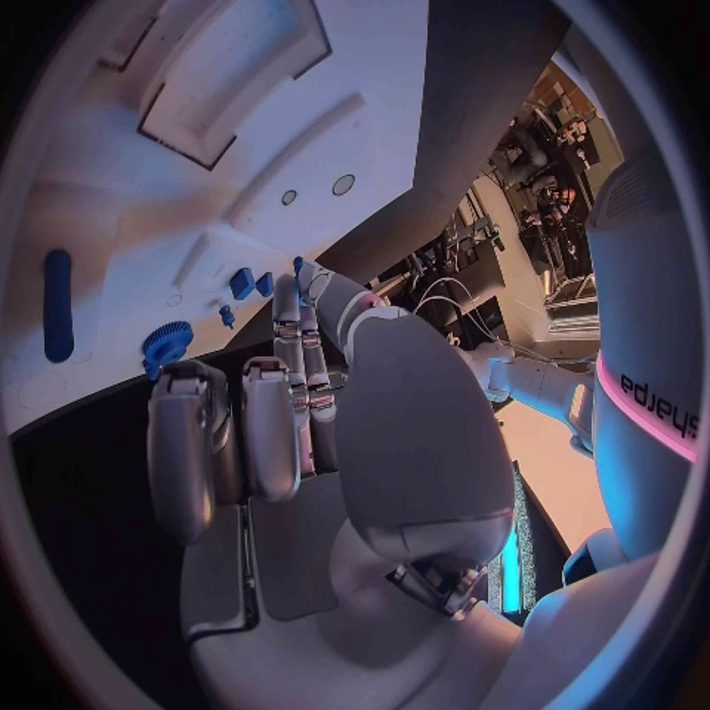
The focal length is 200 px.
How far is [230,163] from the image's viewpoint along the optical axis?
0.260ft

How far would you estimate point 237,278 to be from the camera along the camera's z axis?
6.54 inches

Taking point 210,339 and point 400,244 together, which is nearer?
point 210,339

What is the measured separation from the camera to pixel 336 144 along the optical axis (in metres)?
0.104

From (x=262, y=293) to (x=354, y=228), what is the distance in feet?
0.459

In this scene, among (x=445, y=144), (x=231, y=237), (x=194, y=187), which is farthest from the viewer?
(x=445, y=144)

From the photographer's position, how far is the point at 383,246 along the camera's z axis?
40.2cm

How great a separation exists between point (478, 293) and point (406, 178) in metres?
1.465

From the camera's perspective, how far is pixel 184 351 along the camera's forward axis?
0.183 metres

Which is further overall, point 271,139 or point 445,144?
point 445,144

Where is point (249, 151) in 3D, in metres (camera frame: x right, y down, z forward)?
(-0.056, -0.091, 0.080)

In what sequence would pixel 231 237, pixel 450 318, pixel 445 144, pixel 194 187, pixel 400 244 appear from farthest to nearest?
pixel 450 318, pixel 400 244, pixel 445 144, pixel 231 237, pixel 194 187

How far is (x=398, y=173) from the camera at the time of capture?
0.179 m

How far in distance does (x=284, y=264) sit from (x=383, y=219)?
16.4 centimetres

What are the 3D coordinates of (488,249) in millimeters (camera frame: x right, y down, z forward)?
(1059, -644, 1212)

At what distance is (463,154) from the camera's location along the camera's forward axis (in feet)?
0.631

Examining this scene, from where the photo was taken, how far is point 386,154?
0.465 ft

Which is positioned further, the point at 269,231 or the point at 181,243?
the point at 269,231

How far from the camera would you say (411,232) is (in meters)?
0.415

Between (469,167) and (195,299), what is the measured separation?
40.6 cm

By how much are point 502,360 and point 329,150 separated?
502 millimetres

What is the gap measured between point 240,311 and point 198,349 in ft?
0.321

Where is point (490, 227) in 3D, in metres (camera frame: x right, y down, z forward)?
(1.056, -0.769, 1.154)
